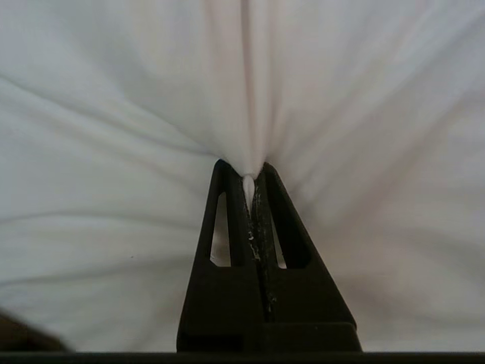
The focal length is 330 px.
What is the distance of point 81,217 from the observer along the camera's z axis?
15.1 centimetres

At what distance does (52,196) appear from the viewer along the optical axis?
0.488 feet

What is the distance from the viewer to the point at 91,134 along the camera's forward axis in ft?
0.482

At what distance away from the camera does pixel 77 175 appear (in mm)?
149

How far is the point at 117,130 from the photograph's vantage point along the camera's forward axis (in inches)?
5.76

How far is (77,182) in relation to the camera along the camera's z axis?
149mm

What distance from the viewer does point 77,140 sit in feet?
0.482
